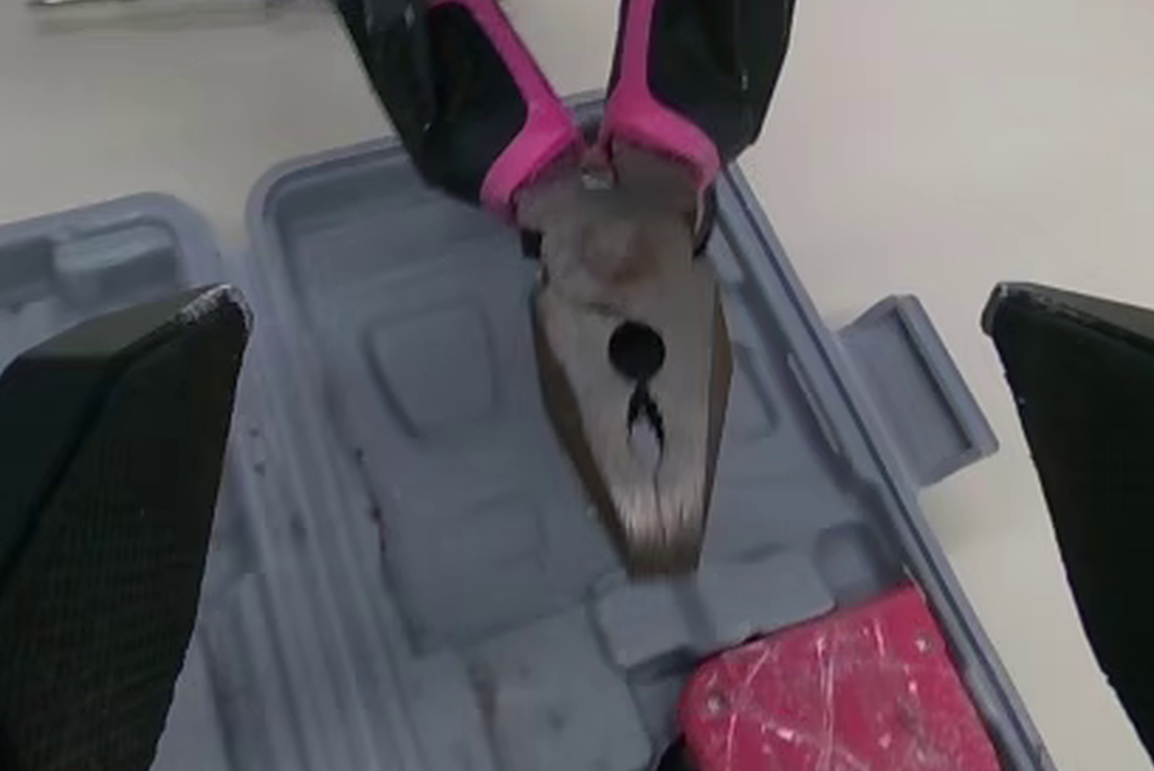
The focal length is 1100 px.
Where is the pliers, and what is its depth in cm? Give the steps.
Position in the image: (613, 204)
Edges: (427, 176), (718, 170)
Span in the image = sqrt((718 - 427)^2 + (176 - 170)^2) = 291 px
Physical span ≈ 4.3 cm
Depth = focal length * physical span / span in the image = 1100 * 4.3 / 291 = 16.3 cm
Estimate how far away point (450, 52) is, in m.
0.170
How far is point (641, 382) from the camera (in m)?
0.141
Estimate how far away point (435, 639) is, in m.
0.224
